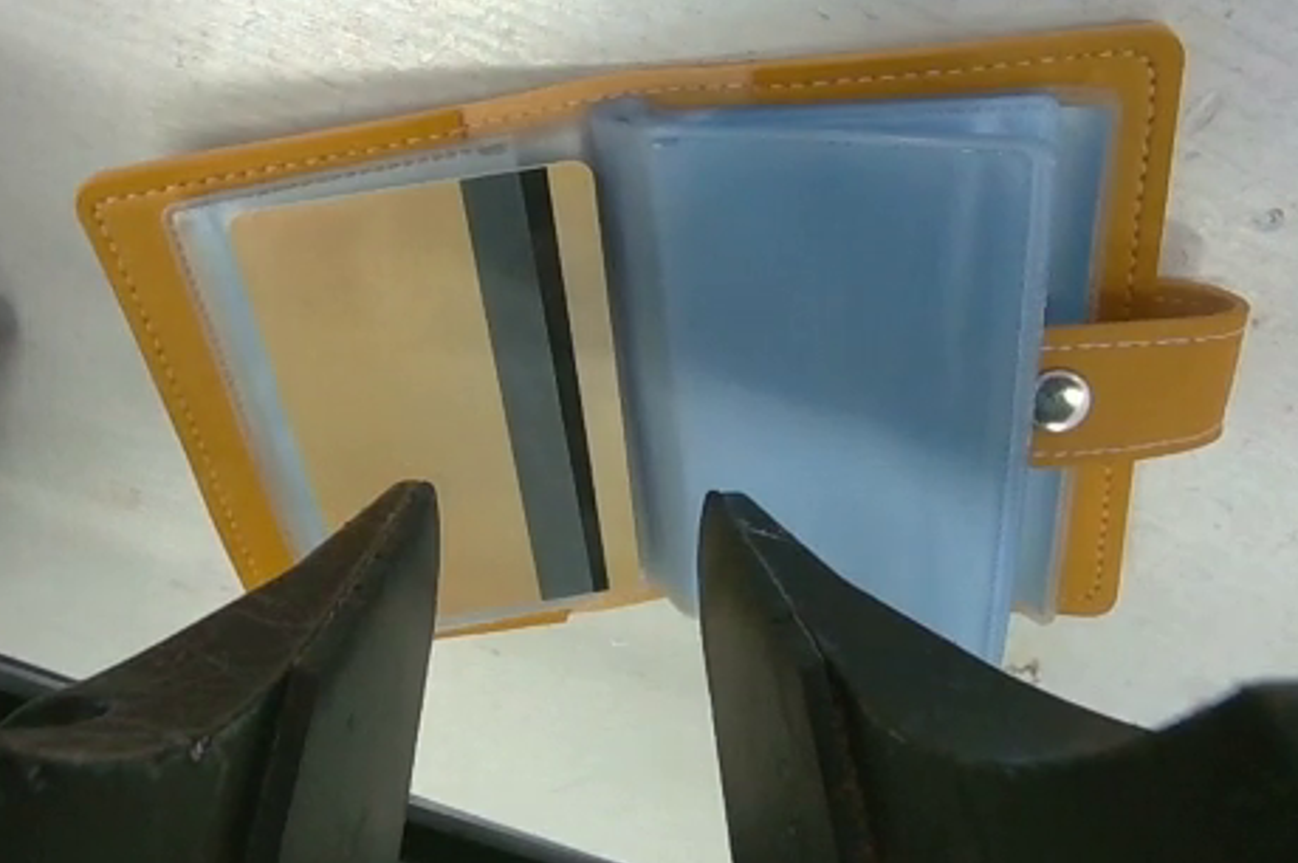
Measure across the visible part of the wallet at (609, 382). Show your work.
Actual size: about 16.5 cm
Edge pixels: (176, 423), (1246, 324)
Size in the image = sqrt((1246 - 176)^2 + (423 - 324)^2) = 1075 px
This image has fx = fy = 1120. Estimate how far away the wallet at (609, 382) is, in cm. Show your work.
Depth = focal length * actual size / size in the image = 1120 * 16.5 / 1075 = 17.2 cm
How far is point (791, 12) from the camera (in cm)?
15.6
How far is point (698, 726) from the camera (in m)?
0.243
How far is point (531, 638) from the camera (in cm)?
23.5
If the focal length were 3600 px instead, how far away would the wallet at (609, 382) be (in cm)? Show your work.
Depth = focal length * actual size / size in the image = 3600 * 16.5 / 1075 = 55.3 cm
